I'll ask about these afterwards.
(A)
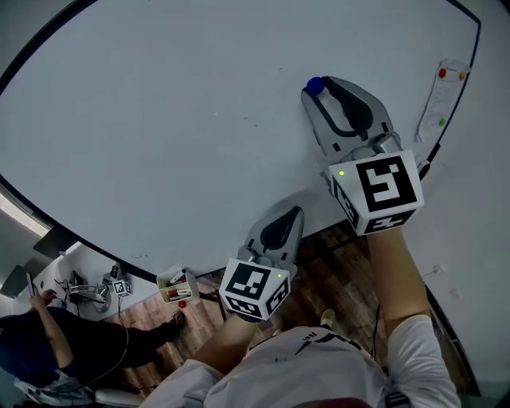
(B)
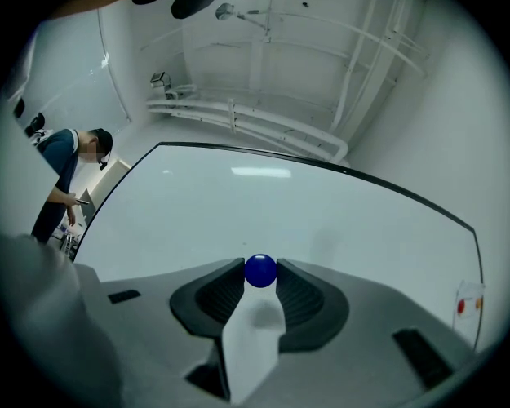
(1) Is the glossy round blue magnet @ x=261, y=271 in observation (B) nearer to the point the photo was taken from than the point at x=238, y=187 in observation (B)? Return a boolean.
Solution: true
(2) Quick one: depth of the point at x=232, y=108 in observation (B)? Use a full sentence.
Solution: As far as I can tell, the point at x=232, y=108 in observation (B) is 1.190 m from the camera.
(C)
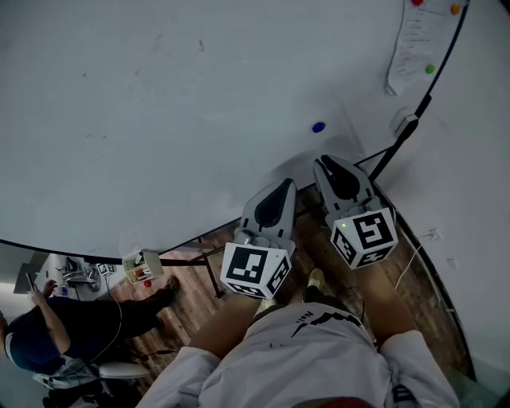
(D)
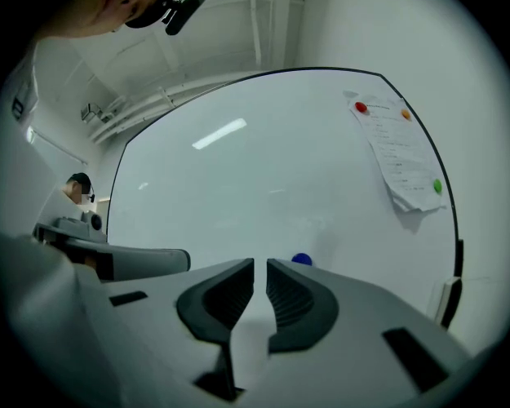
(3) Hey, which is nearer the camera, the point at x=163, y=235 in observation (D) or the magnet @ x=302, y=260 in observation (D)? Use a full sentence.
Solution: Out of the point at x=163, y=235 in observation (D) and the magnet @ x=302, y=260 in observation (D), closest to the camera is the magnet @ x=302, y=260 in observation (D).
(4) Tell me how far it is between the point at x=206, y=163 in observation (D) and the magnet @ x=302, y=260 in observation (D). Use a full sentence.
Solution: The Euclidean distance from the point at x=206, y=163 in observation (D) to the magnet @ x=302, y=260 in observation (D) measures 0.251 m.
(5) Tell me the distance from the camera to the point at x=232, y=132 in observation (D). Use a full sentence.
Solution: From where the picture was taken, the point at x=232, y=132 in observation (D) is about 0.245 m away.
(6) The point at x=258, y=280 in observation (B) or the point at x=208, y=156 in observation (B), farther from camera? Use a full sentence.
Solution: From the camera's viewpoint, the farther of the point at x=258, y=280 in observation (B) and the point at x=208, y=156 in observation (B) is the point at x=208, y=156 in observation (B).
